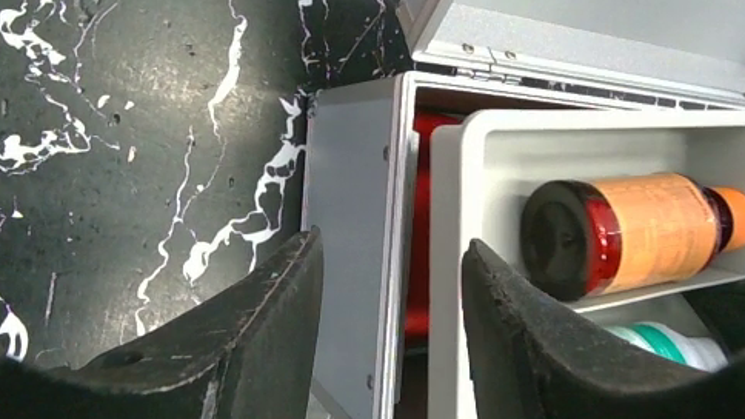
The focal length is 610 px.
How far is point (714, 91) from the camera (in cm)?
31.8
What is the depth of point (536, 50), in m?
0.264
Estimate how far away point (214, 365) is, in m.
0.072
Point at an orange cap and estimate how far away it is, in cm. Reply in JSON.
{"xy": [744, 214], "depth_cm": 24.3}
